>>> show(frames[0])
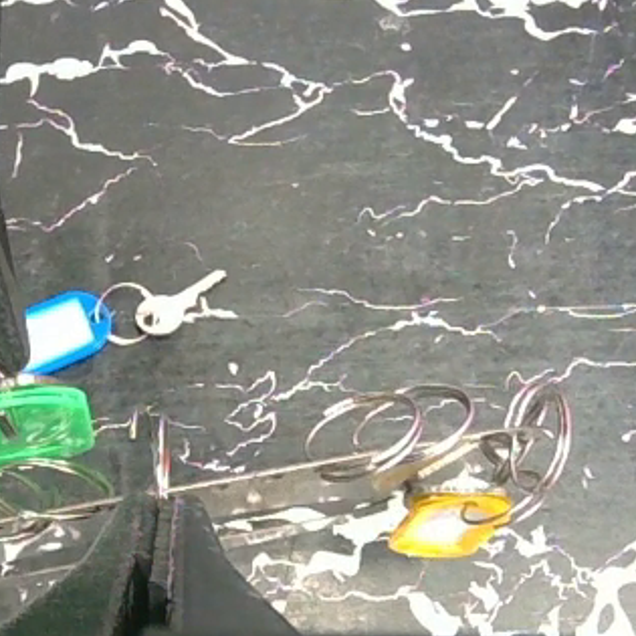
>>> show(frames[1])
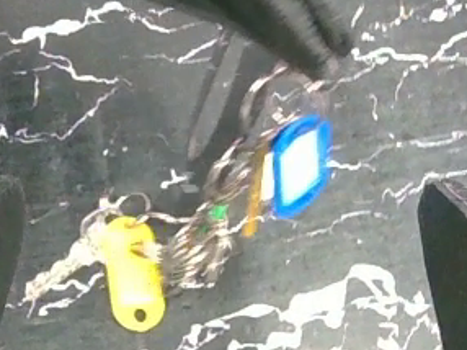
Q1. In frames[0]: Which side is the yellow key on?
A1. right

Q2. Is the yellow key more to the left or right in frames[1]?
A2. left

